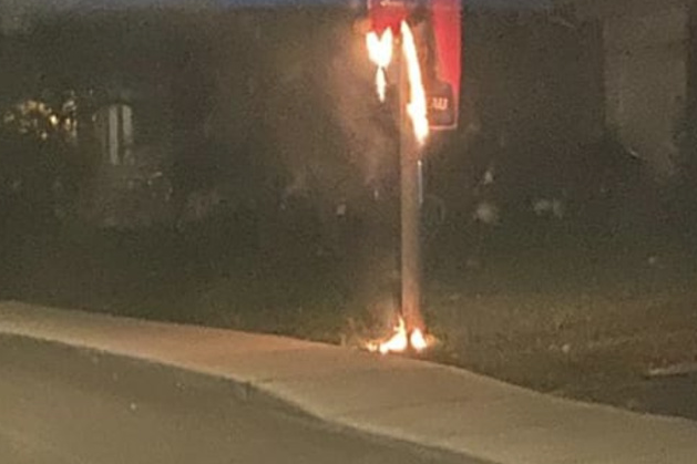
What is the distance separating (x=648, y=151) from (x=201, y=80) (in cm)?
863

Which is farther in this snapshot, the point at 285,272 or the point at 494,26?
the point at 494,26

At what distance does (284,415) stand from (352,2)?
20.1 metres

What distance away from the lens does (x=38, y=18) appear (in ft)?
131

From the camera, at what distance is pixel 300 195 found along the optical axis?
31699mm

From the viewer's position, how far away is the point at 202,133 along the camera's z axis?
35844mm

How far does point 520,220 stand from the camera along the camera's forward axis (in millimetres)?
30264

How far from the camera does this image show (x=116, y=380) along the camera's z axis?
57.1 ft

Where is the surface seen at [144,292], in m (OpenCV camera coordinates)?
(-2.57, 0.77, 26.17)

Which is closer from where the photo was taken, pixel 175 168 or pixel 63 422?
pixel 63 422

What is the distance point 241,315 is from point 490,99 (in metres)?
12.1

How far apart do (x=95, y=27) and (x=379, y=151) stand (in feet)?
41.3

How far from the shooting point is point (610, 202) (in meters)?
30.3

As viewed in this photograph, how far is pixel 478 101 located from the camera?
33557 mm

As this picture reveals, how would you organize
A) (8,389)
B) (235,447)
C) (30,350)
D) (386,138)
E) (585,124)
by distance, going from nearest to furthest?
(235,447) → (8,389) → (30,350) → (386,138) → (585,124)

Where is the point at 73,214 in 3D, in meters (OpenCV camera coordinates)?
(-4.95, -0.32, 37.35)

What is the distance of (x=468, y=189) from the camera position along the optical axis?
3168 centimetres

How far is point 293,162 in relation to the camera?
106 ft

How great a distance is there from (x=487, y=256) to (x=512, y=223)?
2.45 metres

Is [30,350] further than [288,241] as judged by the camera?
No

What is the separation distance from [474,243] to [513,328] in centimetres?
932

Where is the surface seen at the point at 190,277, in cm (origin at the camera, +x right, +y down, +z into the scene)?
(-210, 60, 2752)

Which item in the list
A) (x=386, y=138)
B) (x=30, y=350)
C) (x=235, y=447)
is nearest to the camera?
(x=235, y=447)
